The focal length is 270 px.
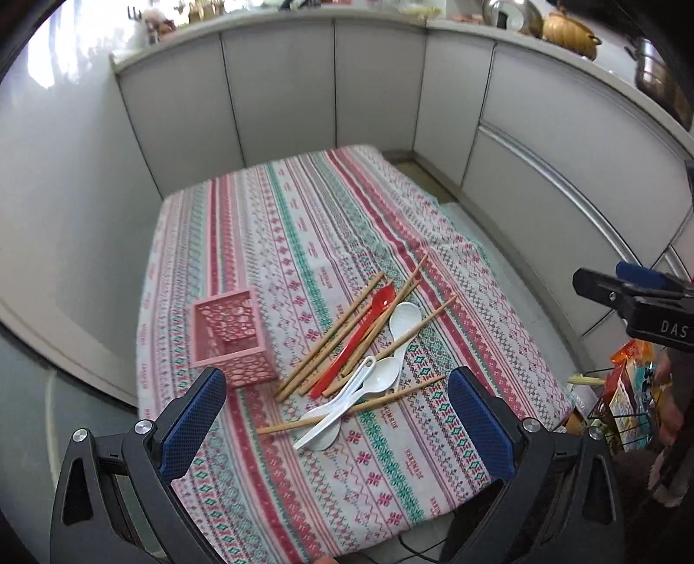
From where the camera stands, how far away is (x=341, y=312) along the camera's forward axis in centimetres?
37.5

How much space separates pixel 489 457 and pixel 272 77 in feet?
3.633

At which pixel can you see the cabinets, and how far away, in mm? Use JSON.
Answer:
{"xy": [282, 87], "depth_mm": 764}

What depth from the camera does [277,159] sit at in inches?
40.12

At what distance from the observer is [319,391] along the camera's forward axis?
0.309 metres

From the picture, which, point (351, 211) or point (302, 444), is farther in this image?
point (351, 211)

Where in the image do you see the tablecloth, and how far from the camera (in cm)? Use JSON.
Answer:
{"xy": [269, 243], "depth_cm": 46.1}

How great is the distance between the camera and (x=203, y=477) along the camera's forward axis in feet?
0.773

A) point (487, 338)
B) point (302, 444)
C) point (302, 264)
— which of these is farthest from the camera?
point (302, 264)

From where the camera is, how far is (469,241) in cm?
45.8

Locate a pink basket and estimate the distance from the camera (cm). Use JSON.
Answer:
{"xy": [234, 339], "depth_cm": 33.7}

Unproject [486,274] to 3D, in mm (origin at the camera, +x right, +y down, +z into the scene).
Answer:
(255, -32, 413)

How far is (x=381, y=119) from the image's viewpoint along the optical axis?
100.4cm

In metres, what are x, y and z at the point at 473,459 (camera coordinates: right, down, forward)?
(0.168, 0.208, 0.254)

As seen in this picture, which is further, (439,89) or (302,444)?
(439,89)

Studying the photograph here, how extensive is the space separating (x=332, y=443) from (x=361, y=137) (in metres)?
1.181

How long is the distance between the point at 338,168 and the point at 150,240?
0.728 metres

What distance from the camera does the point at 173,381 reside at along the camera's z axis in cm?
30.6

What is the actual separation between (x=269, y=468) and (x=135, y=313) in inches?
25.11

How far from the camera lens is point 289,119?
2.908ft
